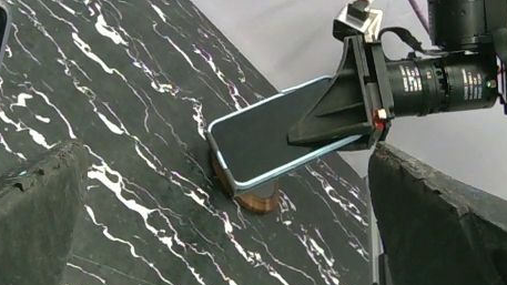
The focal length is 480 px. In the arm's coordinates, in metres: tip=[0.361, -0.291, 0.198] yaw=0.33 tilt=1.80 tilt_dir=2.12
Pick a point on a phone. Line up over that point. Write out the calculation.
Phone: at (247, 136)
Where the gripper would land: below the picture
Error right in the picture ≈ 0.135 m
Error up in the picture ≈ 0.247 m
Picture right, in the arm's axes = (cos(yaw), sin(yaw)) = (cos(0.33), sin(0.33)) = (0.946, 0.324)
Picture up, in the arm's axes = (-sin(yaw), cos(yaw)) = (-0.324, 0.946)
Move = error right * picture right + error up * picture up = 0.135 * (0.946, 0.324) + 0.247 * (-0.324, 0.946) = (0.048, 0.277) m
New position = tip + move = (0.361, -0.291) + (0.048, 0.277) = (0.409, -0.014) m
Length of the move = sqrt(0.048^2 + 0.277^2) = 0.281 m
Lined up to begin with (within 0.02 m)? 0.281 >= 0.02, so no
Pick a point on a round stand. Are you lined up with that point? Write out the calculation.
Round stand: at (257, 201)
Where the gripper would land: below the picture
Error right in the picture ≈ 0.192 m
Error up in the picture ≈ 0.234 m
Picture right, in the arm's axes = (cos(yaw), sin(yaw)) = (cos(0.33), sin(0.33)) = (0.946, 0.324)
Picture up, in the arm's axes = (-sin(yaw), cos(yaw)) = (-0.324, 0.946)
Move = error right * picture right + error up * picture up = 0.192 * (0.946, 0.324) + 0.234 * (-0.324, 0.946) = (0.106, 0.284) m
New position = tip + move = (0.361, -0.291) + (0.106, 0.284) = (0.467, -0.007) m
Length of the move = sqrt(0.106^2 + 0.284^2) = 0.303 m
Lined up (within 0.02 m)? 0.303 >= 0.02, so no
